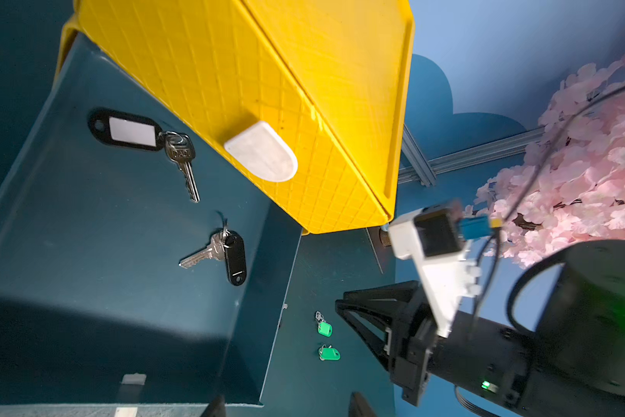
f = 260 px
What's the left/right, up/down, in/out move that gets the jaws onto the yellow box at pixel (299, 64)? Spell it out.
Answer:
Right: zero inches; up: four inches; forward: three inches
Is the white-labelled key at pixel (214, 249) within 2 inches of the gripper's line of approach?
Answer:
No
